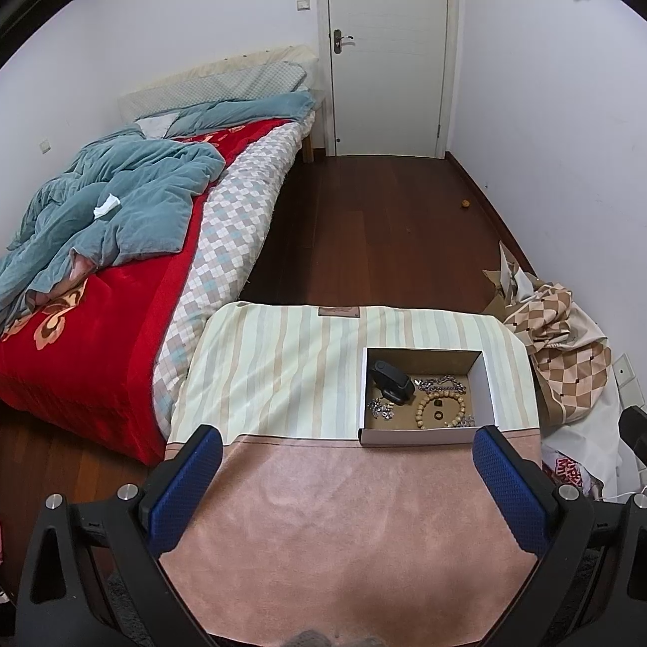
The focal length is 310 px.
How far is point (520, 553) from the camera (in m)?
0.296
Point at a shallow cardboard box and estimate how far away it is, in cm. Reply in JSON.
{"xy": [484, 395], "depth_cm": 39.3}
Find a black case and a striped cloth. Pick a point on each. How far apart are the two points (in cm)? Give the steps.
Black case: pixel (391, 380), depth ≈ 41.6 cm
Striped cloth: pixel (269, 368), depth ≈ 47.9 cm
Gap across the image ≈ 18.7 cm
Depth gap = 47.9 − 41.6 = 6.3 cm
Straight-line distance = √(gap across the image² + depth gap²) = √(18.7² + 6.3²) = 19.7 cm
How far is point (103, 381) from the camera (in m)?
0.414
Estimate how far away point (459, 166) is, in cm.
183.2
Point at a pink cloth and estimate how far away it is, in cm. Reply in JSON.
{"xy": [344, 522], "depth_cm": 34.6}
